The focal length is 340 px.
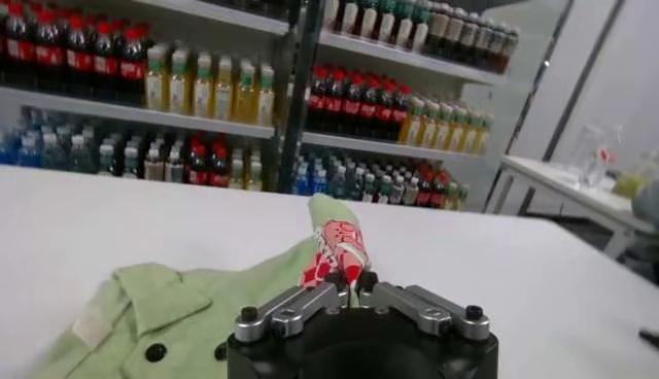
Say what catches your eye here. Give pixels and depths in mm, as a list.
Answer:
- shirt (174,308): 321 mm

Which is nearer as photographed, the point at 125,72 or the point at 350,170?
the point at 125,72

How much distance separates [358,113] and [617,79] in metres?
2.134

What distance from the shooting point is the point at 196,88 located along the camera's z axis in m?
1.148

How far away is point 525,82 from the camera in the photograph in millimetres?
1404

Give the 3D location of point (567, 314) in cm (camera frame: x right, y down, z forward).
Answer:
(32.6, 16.4, 46.1)

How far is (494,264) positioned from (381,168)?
1.120 metres

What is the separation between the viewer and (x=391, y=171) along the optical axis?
160.6 centimetres

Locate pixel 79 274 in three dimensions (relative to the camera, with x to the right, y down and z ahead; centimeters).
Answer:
(-24.6, 7.8, 33.2)

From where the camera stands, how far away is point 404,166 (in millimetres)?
1669

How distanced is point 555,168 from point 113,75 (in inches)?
66.36

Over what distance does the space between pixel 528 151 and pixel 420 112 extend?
1.462 m

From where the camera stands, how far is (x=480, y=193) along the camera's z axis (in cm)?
166.1

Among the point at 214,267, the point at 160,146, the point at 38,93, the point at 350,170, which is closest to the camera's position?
the point at 214,267

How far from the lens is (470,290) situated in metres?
0.458

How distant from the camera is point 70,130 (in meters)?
1.194

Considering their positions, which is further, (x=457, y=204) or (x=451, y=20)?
(x=457, y=204)

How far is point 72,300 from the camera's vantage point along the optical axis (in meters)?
0.303
